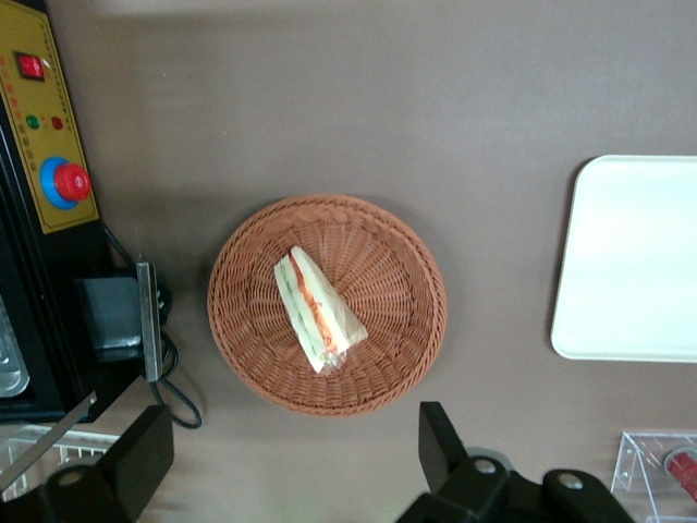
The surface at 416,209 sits 20.7 in from the camera.
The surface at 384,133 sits 19.7 in from the camera.
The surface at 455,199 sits 20.5 in from the camera.
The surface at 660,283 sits 21.1 in from the camera.
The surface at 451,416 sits 24.2 in from the camera.
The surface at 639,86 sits 18.6 in from the camera.
